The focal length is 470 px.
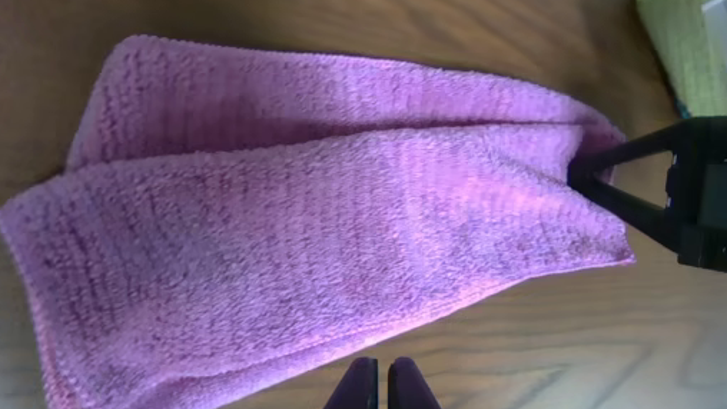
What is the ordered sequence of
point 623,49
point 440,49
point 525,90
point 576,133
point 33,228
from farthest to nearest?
point 623,49, point 576,133, point 525,90, point 440,49, point 33,228

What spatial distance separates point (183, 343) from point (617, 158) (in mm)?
231

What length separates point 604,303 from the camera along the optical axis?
1.004 feet

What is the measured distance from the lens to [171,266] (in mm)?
160

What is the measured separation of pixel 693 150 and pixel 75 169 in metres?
0.26

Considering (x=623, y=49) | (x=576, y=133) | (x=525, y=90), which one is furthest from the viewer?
(x=623, y=49)

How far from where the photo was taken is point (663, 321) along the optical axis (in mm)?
349

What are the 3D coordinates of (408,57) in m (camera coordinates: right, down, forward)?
(0.022, -0.070, 0.224)

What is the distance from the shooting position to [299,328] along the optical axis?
18.9 cm

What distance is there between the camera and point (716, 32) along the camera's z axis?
0.710 ft

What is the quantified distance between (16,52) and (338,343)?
153 mm

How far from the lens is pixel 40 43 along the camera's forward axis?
147 mm

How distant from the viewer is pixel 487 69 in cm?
25.3

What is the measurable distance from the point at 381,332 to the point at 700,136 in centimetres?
17.7

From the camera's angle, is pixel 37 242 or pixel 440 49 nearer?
pixel 37 242

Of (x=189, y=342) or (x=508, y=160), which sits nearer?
(x=189, y=342)

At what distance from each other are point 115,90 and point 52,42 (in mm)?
22

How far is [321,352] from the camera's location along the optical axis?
0.20 metres

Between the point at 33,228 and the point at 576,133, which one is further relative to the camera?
the point at 576,133

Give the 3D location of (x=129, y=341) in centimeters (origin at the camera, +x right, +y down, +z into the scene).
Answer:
(-7.7, 4.5, 15.3)

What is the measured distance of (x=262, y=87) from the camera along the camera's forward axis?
0.18 m

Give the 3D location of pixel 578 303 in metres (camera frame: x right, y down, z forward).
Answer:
(0.138, 0.064, 0.291)

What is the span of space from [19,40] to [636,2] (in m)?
0.38
